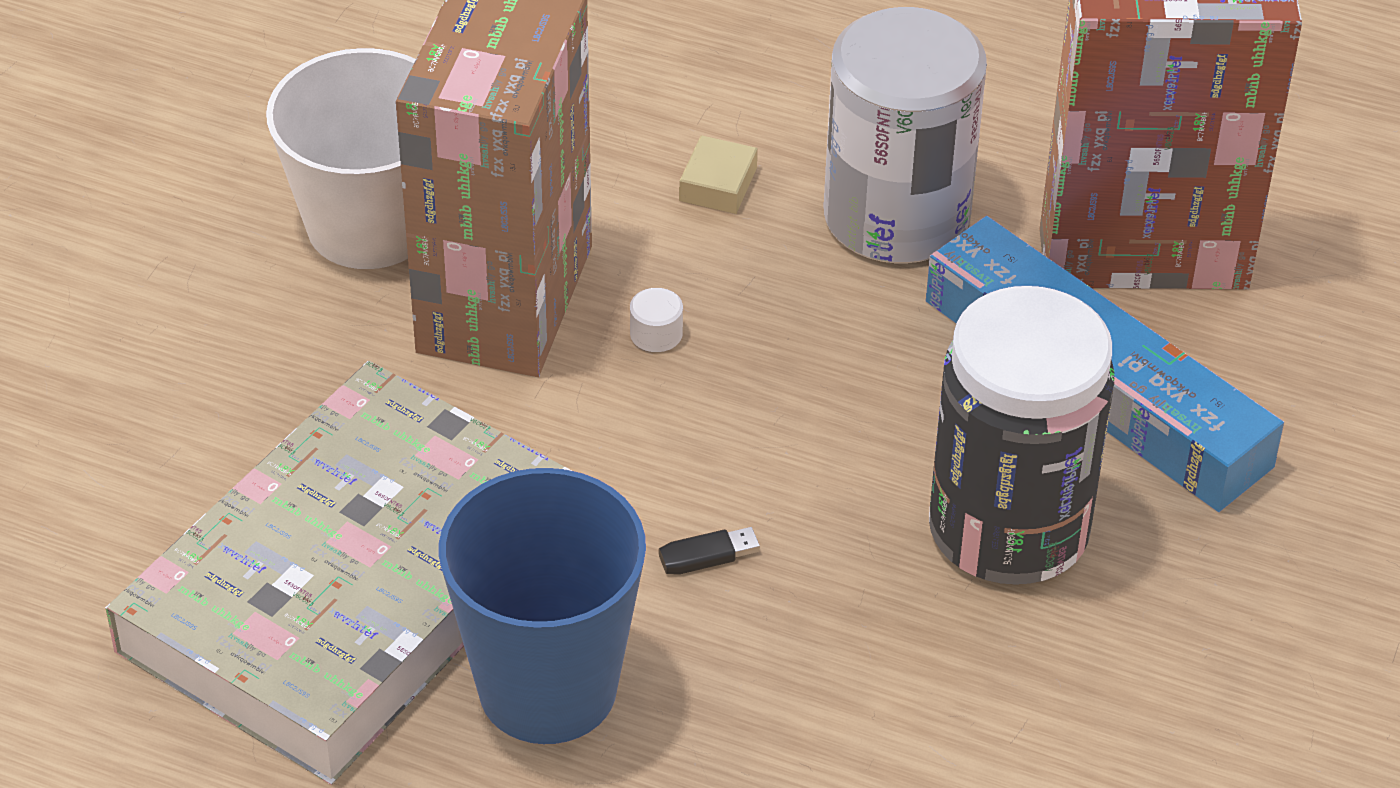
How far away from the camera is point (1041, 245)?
1581 mm

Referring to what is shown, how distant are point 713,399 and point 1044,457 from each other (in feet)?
0.672

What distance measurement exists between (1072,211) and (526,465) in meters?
0.297

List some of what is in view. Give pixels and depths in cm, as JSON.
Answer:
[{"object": "book", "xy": [321, 574], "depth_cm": 139.4}]

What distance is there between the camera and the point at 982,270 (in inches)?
60.04

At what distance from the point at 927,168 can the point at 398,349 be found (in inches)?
10.60

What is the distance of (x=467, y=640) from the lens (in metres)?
1.334

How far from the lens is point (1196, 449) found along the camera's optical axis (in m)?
1.453

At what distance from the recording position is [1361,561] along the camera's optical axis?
1.448 meters

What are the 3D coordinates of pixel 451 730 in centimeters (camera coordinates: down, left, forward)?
(14.6, 10.8, 137.8)

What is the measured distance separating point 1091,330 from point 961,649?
6.16 inches

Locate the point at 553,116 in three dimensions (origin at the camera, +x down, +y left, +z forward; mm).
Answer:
(-126, 67, 1440)

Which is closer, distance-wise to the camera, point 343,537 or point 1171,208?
point 343,537

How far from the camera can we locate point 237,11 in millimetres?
1697

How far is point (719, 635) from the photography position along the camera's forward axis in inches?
55.71

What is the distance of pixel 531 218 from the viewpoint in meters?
1.440

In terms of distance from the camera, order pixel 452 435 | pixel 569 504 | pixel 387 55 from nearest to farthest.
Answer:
pixel 569 504
pixel 452 435
pixel 387 55

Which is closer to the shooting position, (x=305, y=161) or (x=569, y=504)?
(x=569, y=504)
